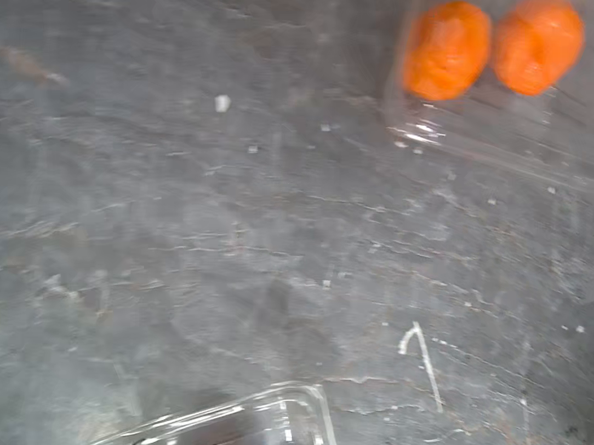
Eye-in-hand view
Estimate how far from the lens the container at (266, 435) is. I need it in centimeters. 25.4 centimeters
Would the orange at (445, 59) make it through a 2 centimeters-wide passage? no
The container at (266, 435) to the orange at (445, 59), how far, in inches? 10.1 inches
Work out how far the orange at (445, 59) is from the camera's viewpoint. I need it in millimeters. 227 millimeters
